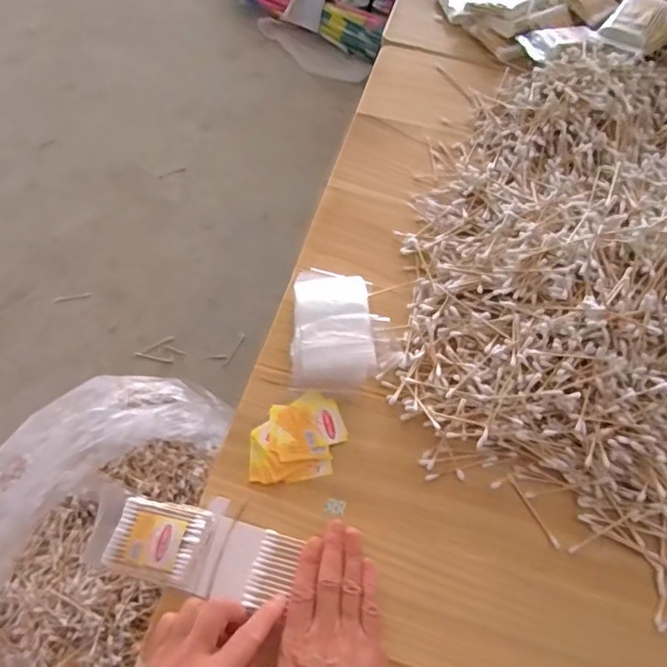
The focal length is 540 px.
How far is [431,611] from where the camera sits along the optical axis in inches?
16.19

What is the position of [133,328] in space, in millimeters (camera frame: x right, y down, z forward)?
(-392, -9, 1058)

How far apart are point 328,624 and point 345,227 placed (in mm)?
375

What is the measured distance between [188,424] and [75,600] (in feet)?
0.890

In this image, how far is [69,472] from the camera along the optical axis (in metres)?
0.747

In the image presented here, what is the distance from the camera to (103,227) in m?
1.131

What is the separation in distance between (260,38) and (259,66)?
0.349 ft

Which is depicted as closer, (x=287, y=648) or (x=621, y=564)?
(x=287, y=648)

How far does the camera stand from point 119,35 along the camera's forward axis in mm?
1411

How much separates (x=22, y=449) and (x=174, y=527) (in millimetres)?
508

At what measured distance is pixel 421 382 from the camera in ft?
1.604

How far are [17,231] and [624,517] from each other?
123.9 centimetres

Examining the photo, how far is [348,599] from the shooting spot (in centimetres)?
40.6

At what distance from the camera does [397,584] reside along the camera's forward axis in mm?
421

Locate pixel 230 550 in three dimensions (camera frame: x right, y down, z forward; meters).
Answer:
(-0.082, 0.174, 0.431)

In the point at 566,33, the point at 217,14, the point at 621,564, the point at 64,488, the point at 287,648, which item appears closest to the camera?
the point at 287,648

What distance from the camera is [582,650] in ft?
1.319

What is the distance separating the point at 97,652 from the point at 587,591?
61.6 cm

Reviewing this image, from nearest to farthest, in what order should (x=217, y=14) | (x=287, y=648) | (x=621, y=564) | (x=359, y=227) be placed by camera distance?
1. (x=287, y=648)
2. (x=621, y=564)
3. (x=359, y=227)
4. (x=217, y=14)

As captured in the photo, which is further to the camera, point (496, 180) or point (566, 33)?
point (566, 33)

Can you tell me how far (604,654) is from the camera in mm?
401

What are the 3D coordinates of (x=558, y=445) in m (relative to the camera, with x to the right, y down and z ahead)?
(0.192, 0.095, 0.456)

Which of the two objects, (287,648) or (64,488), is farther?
(64,488)
